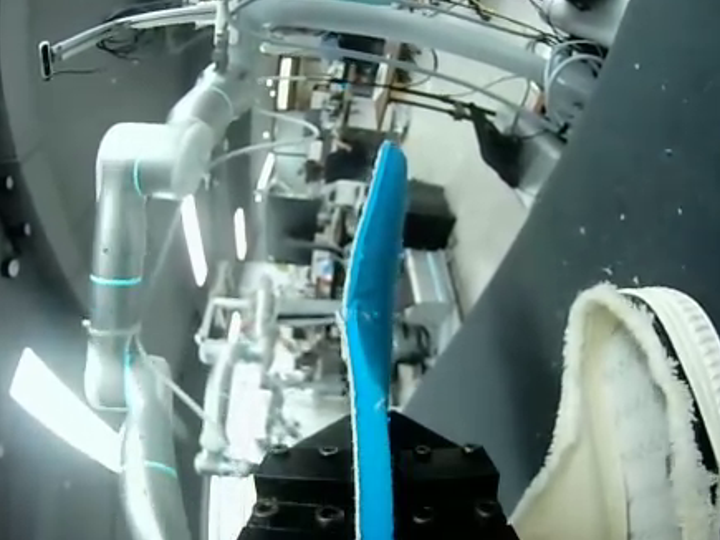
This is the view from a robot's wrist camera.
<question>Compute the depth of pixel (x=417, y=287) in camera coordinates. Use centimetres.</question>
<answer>about 205.5 cm</answer>
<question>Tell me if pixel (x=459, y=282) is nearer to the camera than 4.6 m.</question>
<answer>yes</answer>
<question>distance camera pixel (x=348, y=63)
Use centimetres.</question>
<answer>about 357.2 cm</answer>
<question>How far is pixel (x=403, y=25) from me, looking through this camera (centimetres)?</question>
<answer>about 72.2 cm</answer>
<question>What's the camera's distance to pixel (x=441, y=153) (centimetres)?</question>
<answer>about 261.8 cm</answer>
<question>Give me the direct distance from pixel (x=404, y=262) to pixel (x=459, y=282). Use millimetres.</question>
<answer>about 378 mm</answer>
